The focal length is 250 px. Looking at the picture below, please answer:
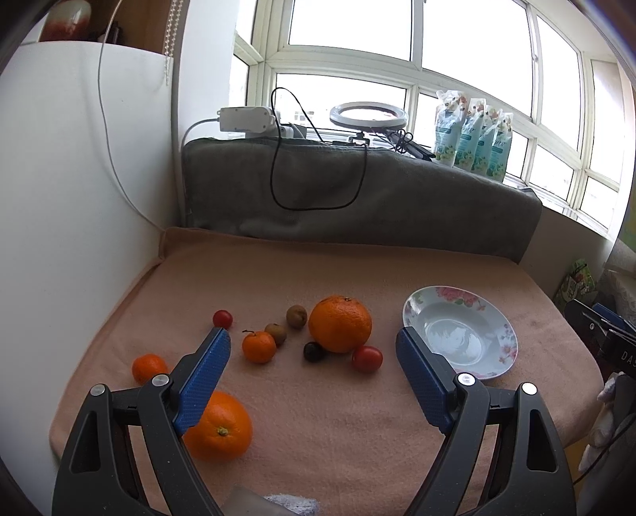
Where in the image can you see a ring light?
[368,115]

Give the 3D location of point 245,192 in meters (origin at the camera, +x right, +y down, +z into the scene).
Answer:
(-0.126, -0.132, 0.424)

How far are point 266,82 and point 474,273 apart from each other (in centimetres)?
110.2

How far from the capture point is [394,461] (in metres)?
0.158

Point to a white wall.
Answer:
(71, 198)

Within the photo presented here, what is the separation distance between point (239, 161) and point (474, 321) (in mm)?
472

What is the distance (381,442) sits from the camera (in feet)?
0.577

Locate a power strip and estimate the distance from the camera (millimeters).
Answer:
(244,119), 384 millimeters

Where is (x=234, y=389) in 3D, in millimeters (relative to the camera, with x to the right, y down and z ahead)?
(-81, 128, 217)

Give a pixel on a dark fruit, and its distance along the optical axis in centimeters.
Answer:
[313, 351], 25.7 centimeters

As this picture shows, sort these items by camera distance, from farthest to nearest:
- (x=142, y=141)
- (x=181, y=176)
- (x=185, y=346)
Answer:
(x=181, y=176) > (x=142, y=141) > (x=185, y=346)

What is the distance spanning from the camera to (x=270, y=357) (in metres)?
0.246

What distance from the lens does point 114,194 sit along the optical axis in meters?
0.250

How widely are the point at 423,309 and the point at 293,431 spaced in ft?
0.778

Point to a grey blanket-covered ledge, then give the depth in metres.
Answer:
(391, 205), 0.412 metres

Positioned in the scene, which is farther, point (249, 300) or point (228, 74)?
point (228, 74)

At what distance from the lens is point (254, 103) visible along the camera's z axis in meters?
0.908

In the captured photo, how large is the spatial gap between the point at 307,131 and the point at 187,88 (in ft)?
0.890

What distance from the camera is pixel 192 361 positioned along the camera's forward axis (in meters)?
0.082

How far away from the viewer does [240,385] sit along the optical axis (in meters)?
0.222

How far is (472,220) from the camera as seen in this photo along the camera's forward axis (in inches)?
17.31

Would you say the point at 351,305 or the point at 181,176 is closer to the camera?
the point at 351,305
